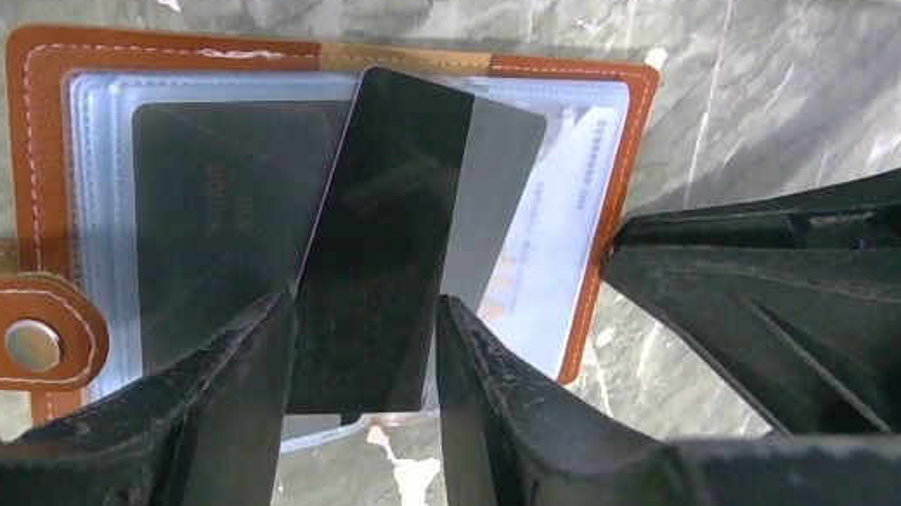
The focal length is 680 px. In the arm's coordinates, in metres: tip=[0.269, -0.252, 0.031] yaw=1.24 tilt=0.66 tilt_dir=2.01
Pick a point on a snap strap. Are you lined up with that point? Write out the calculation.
Snap strap: at (11, 328)
Going straight down, the gripper lands at: (364, 283)
Error right in the picture ≈ -0.072 m
Error up in the picture ≈ 0.018 m (as if seen from straight overhead; perspective puts the point's pixel below the landing spot)
Picture right, in the arm's axes = (cos(yaw), sin(yaw)) = (cos(1.24), sin(1.24)) = (0.325, 0.946)
Picture up, in the arm's axes = (-sin(yaw), cos(yaw)) = (-0.946, 0.325)
Move = error right * picture right + error up * picture up = -0.072 * (0.325, 0.946) + 0.018 * (-0.946, 0.325) = (-0.040, -0.062) m
New position = tip + move = (0.269, -0.252) + (-0.040, -0.062) = (0.229, -0.314) m
Length of the move = sqrt((-0.040)^2 + (-0.062)^2) = 0.074 m
Lined up (within 0.02 m)? 0.074 >= 0.02, so no
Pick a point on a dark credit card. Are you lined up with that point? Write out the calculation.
Dark credit card: at (402, 207)
Going straight down, the gripper lands at: (364, 283)
Error right in the picture ≈ 0.011 m
Error up in the picture ≈ 0.017 m
Picture right, in the arm's axes = (cos(yaw), sin(yaw)) = (cos(1.24), sin(1.24)) = (0.325, 0.946)
Picture up, in the arm's axes = (-sin(yaw), cos(yaw)) = (-0.946, 0.325)
Move = error right * picture right + error up * picture up = 0.011 * (0.325, 0.946) + 0.017 * (-0.946, 0.325) = (-0.013, 0.016) m
New position = tip + move = (0.269, -0.252) + (-0.013, 0.016) = (0.256, -0.236) m
Length of the move = sqrt((-0.013)^2 + 0.016^2) = 0.021 m
Lined up (within 0.02 m)? 0.021 >= 0.02, so no
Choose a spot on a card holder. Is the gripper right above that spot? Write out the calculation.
Card holder: at (37, 84)
Going straight down, the gripper lands at: (364, 283)
Error right in the picture ≈ -0.060 m
Error up in the picture ≈ 0.054 m
Picture right, in the arm's axes = (cos(yaw), sin(yaw)) = (cos(1.24), sin(1.24)) = (0.325, 0.946)
Picture up, in the arm's axes = (-sin(yaw), cos(yaw)) = (-0.946, 0.325)
Move = error right * picture right + error up * picture up = -0.060 * (0.325, 0.946) + 0.054 * (-0.946, 0.325) = (-0.071, -0.039) m
New position = tip + move = (0.269, -0.252) + (-0.071, -0.039) = (0.198, -0.291) m
Length of the move = sqrt((-0.071)^2 + (-0.039)^2) = 0.081 m
Lined up (within 0.02 m)? 0.081 >= 0.02, so no
